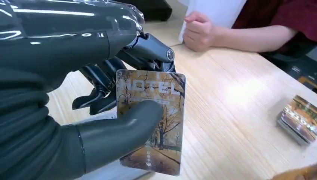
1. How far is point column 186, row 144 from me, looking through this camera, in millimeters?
233 mm
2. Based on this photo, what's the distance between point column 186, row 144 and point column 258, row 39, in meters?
0.38 m
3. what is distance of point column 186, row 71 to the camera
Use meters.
0.34 m
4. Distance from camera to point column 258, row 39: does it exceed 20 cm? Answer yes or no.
yes
